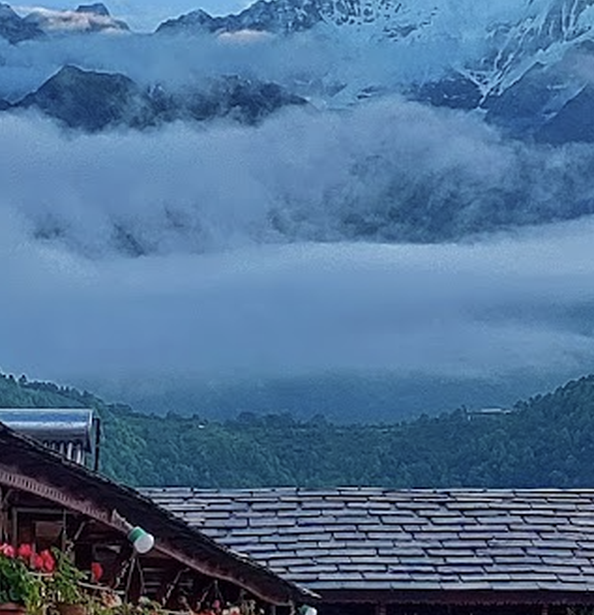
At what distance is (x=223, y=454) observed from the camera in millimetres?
60519

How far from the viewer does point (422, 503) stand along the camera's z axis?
96.7ft

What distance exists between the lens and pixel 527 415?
58.9m

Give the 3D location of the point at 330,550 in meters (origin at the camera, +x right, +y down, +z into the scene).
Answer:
(0.44, 3.18, 27.52)

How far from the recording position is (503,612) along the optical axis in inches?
1069

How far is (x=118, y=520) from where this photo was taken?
12.5 meters

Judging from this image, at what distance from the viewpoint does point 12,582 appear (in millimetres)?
10121

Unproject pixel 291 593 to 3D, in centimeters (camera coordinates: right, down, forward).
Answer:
(-6, 285, 2094)

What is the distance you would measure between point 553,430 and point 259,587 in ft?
125

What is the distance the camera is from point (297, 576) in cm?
2659

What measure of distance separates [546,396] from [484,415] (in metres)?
2.11

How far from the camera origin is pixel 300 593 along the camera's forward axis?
2130cm

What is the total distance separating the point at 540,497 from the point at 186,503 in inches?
199

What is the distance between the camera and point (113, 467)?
54.6 meters

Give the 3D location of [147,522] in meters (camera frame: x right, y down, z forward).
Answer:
(-0.94, 1.34, 13.15)
